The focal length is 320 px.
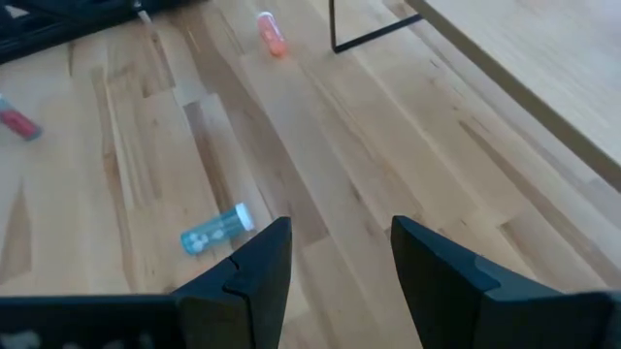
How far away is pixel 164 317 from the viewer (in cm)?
3.5

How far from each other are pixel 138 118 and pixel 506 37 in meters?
0.384

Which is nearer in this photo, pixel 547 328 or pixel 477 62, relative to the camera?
pixel 547 328

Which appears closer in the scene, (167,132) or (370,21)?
(167,132)

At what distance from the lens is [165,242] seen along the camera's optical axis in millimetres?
299

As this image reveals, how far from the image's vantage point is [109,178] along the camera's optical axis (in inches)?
13.39

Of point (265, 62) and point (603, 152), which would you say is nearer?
point (603, 152)

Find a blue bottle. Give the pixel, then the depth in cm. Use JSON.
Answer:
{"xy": [215, 230], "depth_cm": 28.8}

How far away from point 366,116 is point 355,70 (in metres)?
0.075

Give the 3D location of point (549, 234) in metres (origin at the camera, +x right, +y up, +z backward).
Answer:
(0.206, -0.053, -0.276)

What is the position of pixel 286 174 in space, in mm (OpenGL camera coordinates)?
(-31, 1, -326)

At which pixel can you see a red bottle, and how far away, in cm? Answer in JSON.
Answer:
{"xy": [17, 122], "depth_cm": 35.7}

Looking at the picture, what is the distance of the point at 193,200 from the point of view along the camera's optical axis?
31.9 centimetres

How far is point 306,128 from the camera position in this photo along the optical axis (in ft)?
1.156

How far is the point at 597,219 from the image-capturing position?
0.279 meters

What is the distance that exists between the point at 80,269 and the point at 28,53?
37.4 cm

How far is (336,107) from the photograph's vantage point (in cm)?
36.4

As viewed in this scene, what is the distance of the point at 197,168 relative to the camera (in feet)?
1.107

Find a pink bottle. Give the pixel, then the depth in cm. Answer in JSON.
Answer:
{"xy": [270, 33], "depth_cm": 41.6}

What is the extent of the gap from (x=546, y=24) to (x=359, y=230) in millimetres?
203
